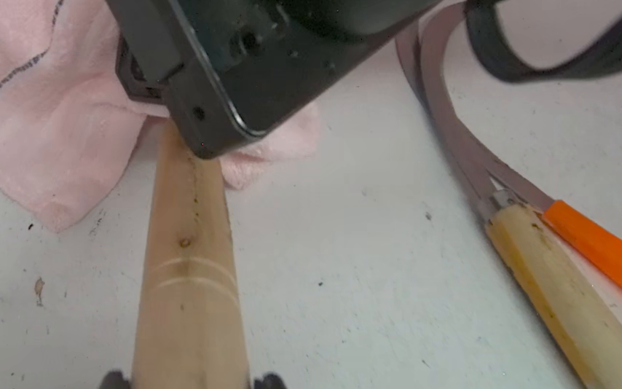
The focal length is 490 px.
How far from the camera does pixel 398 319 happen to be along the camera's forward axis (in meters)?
0.23

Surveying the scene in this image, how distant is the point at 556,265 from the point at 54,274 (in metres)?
0.21

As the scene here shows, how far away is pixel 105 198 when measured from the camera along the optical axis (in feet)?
0.69

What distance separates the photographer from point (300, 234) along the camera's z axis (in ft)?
0.77

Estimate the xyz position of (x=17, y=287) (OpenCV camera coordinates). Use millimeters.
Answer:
(-116, 36, 179)

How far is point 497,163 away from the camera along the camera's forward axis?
0.29 m

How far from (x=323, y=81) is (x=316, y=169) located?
13.6cm

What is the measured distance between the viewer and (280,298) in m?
0.21

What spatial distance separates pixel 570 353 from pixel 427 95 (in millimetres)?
132

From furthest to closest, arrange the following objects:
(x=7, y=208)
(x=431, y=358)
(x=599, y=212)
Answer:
(x=599, y=212) → (x=431, y=358) → (x=7, y=208)

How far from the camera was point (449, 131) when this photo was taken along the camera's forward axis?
0.29 m

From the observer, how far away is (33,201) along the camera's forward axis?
195mm

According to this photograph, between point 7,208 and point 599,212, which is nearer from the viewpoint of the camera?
point 7,208

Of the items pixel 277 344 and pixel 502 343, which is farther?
pixel 502 343

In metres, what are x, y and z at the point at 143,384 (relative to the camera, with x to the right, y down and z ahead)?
(-0.028, 0.029, 0.080)

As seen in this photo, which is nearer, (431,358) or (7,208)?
(7,208)

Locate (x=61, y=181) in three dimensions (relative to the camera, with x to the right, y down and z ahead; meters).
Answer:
(-0.109, -0.004, 0.197)

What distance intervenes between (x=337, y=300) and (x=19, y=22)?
0.17 m

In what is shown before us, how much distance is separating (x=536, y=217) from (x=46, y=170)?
0.721 feet

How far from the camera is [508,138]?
30.6 cm

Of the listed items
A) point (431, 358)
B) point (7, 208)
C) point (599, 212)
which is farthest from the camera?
point (599, 212)

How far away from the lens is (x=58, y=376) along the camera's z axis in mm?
172

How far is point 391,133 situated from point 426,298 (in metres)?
0.08
